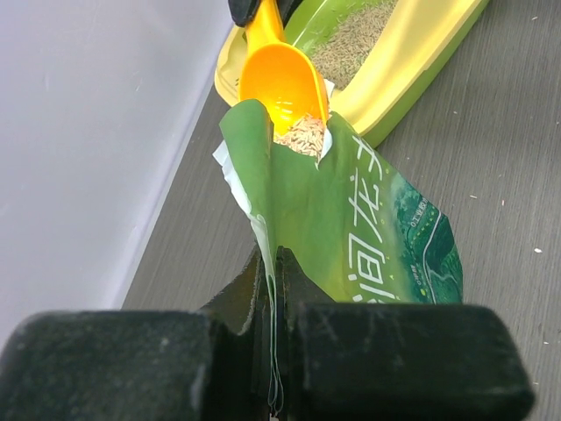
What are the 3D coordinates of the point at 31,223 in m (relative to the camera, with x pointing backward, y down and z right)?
(-0.458, 0.015, -0.337)

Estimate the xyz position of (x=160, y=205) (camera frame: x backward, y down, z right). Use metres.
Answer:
(-0.585, -0.011, -0.205)

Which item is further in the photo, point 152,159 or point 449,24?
point 152,159

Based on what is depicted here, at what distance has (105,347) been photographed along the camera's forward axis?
32 mm

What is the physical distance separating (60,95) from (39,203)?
0.149m

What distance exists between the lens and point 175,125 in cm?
61.5

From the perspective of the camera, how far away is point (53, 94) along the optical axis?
1.480 ft

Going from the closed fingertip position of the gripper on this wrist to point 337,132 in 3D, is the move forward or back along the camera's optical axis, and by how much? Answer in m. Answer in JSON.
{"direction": "forward", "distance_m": 0.057}

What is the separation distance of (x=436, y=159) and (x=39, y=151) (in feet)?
1.641

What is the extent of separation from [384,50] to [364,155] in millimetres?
167

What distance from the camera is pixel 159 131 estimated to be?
0.592 metres

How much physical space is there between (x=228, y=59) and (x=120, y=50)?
0.183 metres

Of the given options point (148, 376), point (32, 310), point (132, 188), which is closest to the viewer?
point (148, 376)

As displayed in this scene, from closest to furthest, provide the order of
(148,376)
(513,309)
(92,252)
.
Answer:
1. (148,376)
2. (513,309)
3. (92,252)

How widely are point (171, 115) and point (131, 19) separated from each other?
154 millimetres

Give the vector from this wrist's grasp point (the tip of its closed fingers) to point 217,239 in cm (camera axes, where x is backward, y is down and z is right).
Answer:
(-35.1, 2.2, -8.9)

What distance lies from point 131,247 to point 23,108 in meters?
0.258

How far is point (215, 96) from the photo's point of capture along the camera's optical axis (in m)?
0.607

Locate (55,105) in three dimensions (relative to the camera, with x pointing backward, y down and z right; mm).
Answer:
(-455, -143, -302)

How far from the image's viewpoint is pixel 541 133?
1.131ft

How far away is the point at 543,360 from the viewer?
28.9 cm

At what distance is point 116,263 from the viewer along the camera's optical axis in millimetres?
573

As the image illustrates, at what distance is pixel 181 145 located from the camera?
0.610 metres

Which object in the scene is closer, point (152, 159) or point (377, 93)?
point (377, 93)

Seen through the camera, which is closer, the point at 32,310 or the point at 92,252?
the point at 32,310

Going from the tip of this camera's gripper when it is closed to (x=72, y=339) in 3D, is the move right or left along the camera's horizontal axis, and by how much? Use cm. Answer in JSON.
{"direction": "left", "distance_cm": 1.6}

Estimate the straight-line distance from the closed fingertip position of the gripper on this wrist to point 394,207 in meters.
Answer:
0.121
